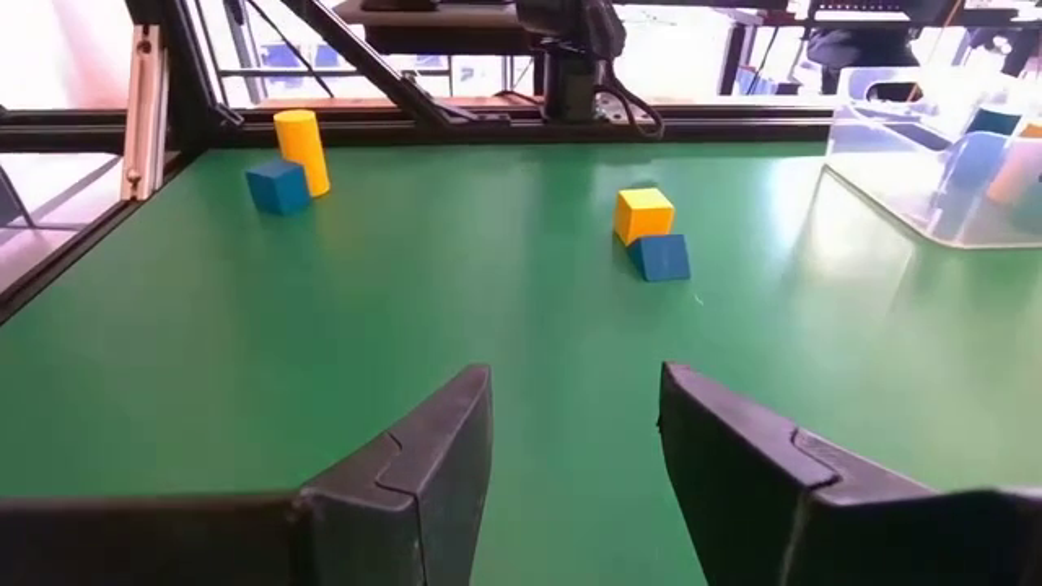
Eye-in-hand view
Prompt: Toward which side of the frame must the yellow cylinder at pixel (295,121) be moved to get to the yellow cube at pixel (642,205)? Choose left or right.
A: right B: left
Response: A

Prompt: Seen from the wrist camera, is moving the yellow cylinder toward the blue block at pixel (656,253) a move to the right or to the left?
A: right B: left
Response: A

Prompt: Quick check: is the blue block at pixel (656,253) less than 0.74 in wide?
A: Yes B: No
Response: B

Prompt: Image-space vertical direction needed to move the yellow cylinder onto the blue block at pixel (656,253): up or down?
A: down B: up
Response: A

